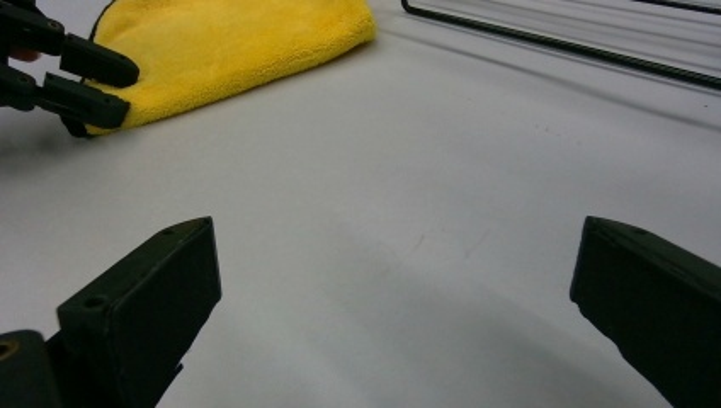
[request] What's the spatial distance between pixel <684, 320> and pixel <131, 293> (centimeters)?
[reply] approximately 9.4 cm
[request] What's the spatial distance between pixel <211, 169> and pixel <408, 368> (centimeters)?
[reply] approximately 14.1 cm
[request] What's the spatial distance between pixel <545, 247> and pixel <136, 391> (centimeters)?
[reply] approximately 13.2 cm
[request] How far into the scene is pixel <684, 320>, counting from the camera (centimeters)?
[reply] approximately 6.4 cm
